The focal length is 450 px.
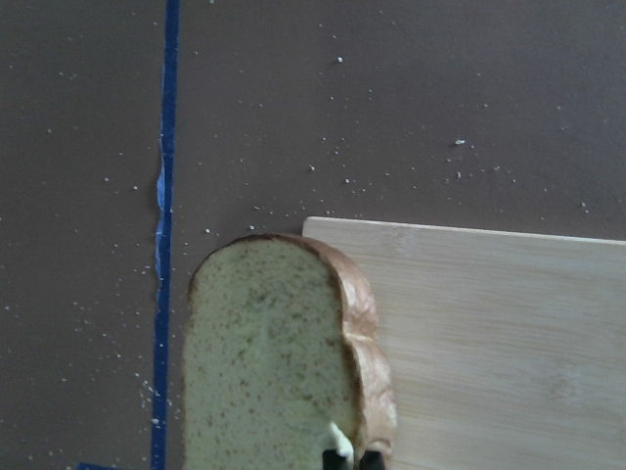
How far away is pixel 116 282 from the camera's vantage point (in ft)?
0.948

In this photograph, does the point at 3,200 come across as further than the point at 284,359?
Yes

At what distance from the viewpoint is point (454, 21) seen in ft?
0.791

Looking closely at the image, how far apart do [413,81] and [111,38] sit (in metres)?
0.201

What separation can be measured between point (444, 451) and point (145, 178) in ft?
0.754

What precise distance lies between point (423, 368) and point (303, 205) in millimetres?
108

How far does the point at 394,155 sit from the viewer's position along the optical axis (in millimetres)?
246

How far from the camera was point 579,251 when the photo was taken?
8.08 inches

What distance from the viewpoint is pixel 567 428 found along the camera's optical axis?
0.661 feet

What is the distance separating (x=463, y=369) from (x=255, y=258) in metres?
0.113

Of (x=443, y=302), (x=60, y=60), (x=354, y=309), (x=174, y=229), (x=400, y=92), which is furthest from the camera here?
(x=60, y=60)

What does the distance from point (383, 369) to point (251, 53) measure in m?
0.200

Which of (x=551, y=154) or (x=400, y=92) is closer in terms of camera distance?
(x=551, y=154)

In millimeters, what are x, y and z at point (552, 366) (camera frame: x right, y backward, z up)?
(108, -205, -60)

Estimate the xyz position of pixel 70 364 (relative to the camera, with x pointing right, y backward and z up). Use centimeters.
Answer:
(-15.9, -29.6, -8.6)

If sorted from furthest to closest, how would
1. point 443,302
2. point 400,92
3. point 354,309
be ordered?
point 400,92 → point 443,302 → point 354,309

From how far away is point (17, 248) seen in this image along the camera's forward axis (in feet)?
1.021

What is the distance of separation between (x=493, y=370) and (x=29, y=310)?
293 millimetres

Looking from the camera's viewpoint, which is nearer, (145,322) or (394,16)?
(394,16)

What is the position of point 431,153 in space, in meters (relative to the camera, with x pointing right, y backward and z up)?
(0.063, -0.241, 0.043)

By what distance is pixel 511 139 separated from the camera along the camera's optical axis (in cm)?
23.1

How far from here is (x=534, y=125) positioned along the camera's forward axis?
22.8 centimetres

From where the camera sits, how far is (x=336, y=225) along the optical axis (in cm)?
23.5
